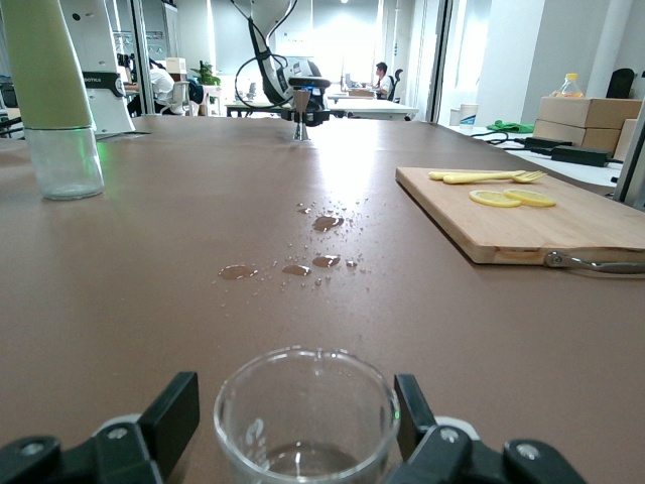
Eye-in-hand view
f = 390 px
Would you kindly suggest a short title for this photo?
Robot Gripper at a Spill

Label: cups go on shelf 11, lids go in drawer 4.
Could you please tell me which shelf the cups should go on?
Shelf 11

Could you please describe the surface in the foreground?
It is a smooth brown tabletop with some clear liquid spilled on it.

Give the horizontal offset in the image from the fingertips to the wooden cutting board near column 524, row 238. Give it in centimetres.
right by 18.9

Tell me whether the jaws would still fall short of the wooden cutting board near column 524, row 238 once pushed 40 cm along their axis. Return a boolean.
false

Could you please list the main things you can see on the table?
Glass, cutting board, lemon slices, yellow utensils, spilled liquid

